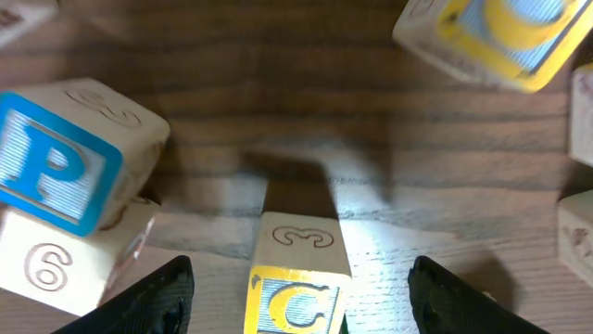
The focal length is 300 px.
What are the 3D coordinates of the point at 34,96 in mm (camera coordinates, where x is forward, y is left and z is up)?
(70, 62, 17)

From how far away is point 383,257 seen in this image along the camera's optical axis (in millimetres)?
121

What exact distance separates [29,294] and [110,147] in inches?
2.26

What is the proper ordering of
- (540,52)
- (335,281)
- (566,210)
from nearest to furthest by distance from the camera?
(540,52), (335,281), (566,210)

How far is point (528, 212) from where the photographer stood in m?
0.114

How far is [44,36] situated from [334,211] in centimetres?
10.9

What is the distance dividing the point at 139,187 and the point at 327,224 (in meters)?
0.066

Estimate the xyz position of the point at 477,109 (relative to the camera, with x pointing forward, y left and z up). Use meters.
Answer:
(0.100, -0.060, 0.019)

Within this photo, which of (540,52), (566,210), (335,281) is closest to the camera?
(540,52)

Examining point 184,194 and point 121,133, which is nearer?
point 121,133

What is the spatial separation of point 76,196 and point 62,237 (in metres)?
0.015

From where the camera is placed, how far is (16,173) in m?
0.074

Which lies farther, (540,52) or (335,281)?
(335,281)

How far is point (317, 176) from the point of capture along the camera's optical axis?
108mm

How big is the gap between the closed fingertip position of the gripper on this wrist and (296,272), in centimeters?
1.1

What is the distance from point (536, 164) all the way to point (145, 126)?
133 millimetres

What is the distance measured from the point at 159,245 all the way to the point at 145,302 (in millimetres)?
49

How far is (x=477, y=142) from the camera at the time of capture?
104 mm

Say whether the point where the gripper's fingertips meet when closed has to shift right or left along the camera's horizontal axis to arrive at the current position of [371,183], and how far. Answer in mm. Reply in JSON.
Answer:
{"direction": "right", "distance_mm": 27}

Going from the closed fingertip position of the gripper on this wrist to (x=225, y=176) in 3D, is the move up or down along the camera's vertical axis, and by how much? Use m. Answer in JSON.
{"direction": "up", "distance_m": 0.030}

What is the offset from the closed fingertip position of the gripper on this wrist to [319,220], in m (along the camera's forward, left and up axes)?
(0.016, -0.008, 0.014)

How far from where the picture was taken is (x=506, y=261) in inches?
4.80

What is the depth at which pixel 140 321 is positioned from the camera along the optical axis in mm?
71

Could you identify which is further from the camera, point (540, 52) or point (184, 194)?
point (184, 194)

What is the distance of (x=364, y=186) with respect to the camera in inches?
4.31

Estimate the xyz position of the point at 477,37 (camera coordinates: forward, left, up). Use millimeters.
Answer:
(64, -38, 28)

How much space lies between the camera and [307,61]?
0.094 meters
